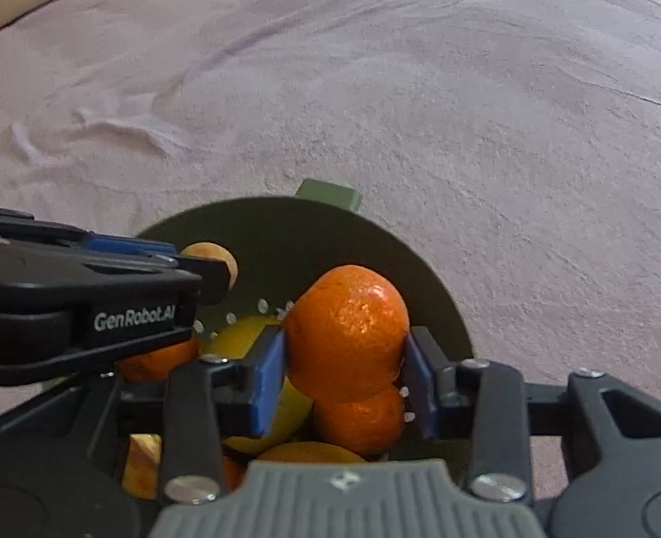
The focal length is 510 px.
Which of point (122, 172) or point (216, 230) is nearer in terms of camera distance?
point (216, 230)

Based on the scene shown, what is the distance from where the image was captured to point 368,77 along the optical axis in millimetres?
495

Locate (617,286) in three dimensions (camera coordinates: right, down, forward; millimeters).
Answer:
(194, 16, 318)

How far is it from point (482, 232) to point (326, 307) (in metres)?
0.248

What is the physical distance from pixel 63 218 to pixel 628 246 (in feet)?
1.446

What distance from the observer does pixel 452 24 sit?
56.8 centimetres

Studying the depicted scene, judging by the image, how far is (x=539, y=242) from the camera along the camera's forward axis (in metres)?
0.349

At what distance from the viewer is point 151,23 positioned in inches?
24.66

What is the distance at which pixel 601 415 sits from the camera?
0.075 m

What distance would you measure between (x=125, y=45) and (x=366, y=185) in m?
0.413

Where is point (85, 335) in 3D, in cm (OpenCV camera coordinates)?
(-4.9, 1.4, 9.6)

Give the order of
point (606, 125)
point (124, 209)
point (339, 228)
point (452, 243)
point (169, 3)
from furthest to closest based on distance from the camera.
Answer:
point (169, 3) → point (606, 125) → point (124, 209) → point (452, 243) → point (339, 228)

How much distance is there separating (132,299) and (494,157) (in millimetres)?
360

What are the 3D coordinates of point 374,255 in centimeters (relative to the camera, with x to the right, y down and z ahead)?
(2.2, -0.7, 26.3)

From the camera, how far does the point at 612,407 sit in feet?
0.267

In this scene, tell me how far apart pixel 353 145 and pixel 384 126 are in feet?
0.125

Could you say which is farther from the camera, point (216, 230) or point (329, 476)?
point (216, 230)

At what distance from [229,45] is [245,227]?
36.2 cm

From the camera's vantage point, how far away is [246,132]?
1.471 feet

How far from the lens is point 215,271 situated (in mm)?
198

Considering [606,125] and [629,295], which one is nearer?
[629,295]

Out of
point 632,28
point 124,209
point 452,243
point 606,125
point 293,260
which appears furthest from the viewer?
point 632,28

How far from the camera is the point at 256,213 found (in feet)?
0.901
